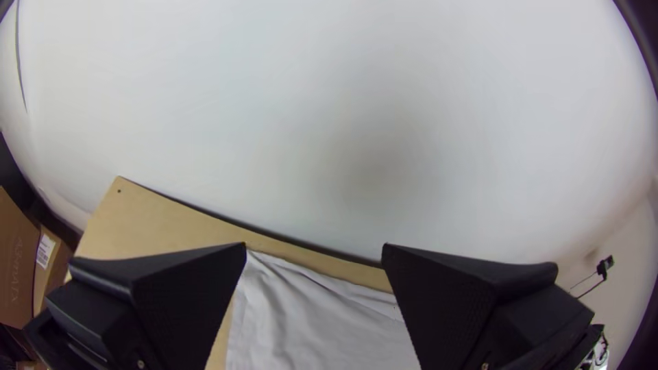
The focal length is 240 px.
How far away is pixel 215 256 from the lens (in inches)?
2.98

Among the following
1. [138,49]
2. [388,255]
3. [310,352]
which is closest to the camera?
[388,255]

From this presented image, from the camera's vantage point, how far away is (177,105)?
0.234 meters

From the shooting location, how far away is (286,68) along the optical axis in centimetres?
20.4

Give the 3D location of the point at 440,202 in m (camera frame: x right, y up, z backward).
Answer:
(0.207, -0.024, -0.350)

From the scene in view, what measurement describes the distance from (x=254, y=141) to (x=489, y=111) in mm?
286

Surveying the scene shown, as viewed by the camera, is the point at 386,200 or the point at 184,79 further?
the point at 386,200

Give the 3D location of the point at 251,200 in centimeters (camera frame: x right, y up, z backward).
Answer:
(-9.9, -2.0, -36.9)

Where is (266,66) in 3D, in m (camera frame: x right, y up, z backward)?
(-0.045, 0.116, -0.202)

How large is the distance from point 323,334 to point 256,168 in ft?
0.967

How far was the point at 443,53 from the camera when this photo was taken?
0.173 metres

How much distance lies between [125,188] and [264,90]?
324 mm

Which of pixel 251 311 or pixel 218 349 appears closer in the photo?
pixel 218 349

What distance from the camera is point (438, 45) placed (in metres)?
0.167

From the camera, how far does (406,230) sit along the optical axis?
42.0 cm

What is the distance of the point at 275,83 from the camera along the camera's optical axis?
217 mm

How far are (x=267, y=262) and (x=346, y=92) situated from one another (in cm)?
30.0

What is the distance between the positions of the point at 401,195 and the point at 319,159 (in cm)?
14.2

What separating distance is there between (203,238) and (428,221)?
39.5 centimetres

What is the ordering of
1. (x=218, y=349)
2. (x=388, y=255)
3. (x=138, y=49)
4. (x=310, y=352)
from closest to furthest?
(x=388, y=255) → (x=138, y=49) → (x=218, y=349) → (x=310, y=352)

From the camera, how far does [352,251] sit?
19.13 inches

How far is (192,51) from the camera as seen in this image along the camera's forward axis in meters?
0.186
